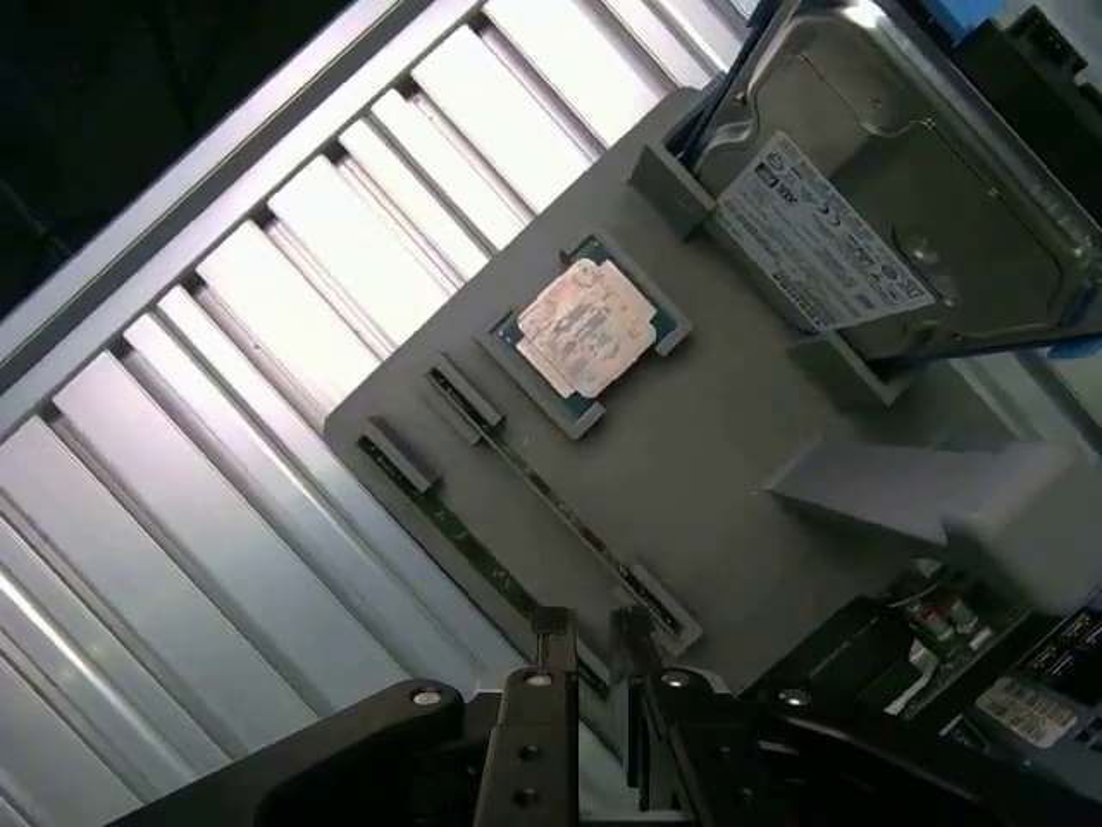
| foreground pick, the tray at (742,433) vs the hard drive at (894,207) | The hard drive. |
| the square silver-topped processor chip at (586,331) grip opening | 49 mm. |
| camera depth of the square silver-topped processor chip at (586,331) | 258 mm. |
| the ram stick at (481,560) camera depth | 272 mm. |
